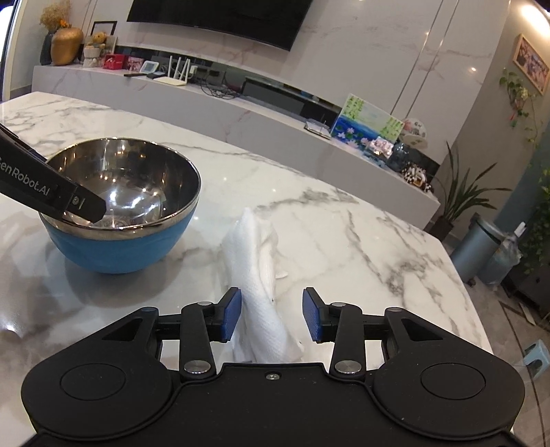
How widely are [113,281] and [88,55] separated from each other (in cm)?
204.8

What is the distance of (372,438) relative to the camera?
34 mm

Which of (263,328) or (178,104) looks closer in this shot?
(263,328)

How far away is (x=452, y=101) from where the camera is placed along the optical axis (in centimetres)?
114.7

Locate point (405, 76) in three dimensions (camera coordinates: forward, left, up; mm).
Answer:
(1145, -762, 898)

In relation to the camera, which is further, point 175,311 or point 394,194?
point 394,194

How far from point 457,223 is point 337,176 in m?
0.991

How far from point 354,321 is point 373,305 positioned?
18.4cm

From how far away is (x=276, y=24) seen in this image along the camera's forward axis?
1.044 metres

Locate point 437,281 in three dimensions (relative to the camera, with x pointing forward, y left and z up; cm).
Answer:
(33.6, -25.6, -7.8)

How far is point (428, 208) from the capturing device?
129.3 cm

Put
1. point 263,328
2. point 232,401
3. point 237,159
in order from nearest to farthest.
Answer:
point 232,401 < point 263,328 < point 237,159

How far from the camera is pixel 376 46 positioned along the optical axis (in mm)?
1083

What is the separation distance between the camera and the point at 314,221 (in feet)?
1.095

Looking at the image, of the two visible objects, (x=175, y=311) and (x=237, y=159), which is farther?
(x=237, y=159)

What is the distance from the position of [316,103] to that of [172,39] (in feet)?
3.363

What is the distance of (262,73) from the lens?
1.289 m

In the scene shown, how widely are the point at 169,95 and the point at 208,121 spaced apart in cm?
28.1

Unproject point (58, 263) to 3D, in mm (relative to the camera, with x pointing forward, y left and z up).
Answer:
(145, 165, -24)

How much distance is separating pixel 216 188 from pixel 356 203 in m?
0.254

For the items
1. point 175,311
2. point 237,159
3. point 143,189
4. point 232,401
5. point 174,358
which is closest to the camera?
point 232,401

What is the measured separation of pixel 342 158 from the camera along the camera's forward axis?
1.257m

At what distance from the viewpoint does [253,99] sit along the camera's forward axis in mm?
1397
